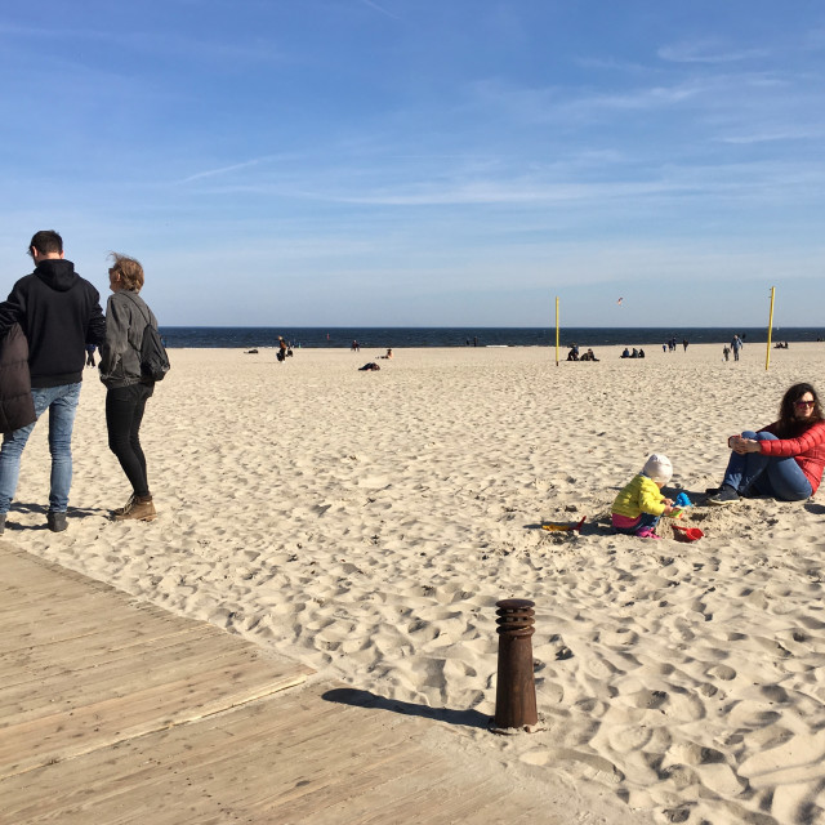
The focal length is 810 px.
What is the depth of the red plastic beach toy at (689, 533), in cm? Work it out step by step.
Opposite edges: (673, 532), (704, 536)
Actual size: about 23.9 cm
Apparent size = sqrt((704 - 673)^2 + (536 - 532)^2) = 31 px
Distance = focal length * actual size / apparent size = 810 * 23.9 / 31 = 624.5 cm
